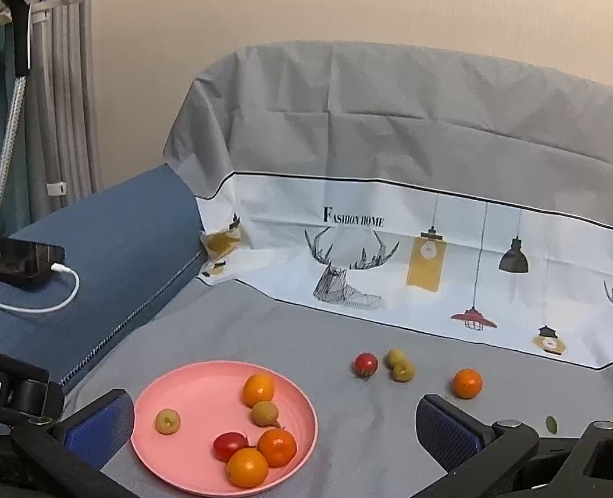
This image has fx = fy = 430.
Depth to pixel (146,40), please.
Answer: Approximately 98.3 cm.
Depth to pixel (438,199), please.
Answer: Approximately 75.6 cm.
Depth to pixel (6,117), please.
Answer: Approximately 80.4 cm.
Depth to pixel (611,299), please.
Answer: Approximately 67.0 cm.
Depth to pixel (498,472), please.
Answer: Approximately 6.7 cm.
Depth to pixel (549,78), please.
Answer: Approximately 69.9 cm.
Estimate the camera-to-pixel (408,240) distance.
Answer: Approximately 77.5 cm.
